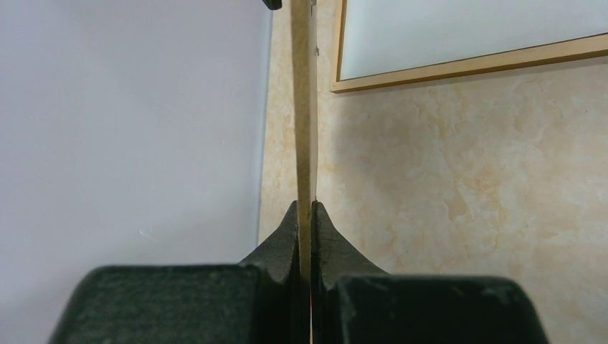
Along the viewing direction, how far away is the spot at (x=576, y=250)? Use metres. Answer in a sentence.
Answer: Along the camera's viewing axis, the spot at (x=576, y=250) is 0.318 m out.
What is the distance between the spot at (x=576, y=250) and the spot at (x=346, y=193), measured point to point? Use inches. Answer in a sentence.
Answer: Between the spot at (x=576, y=250) and the spot at (x=346, y=193), the distance is 12.5 in.
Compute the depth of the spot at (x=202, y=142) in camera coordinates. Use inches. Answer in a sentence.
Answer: Measured from the camera, the spot at (x=202, y=142) is 26.7 in away.
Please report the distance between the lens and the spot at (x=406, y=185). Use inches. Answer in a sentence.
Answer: Looking through the camera, the spot at (x=406, y=185) is about 18.3 in away.
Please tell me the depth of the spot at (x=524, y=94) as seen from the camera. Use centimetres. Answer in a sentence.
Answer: Relative to the camera, the spot at (x=524, y=94) sits at a depth of 35.6 cm.
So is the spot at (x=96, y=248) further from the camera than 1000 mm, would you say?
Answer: no
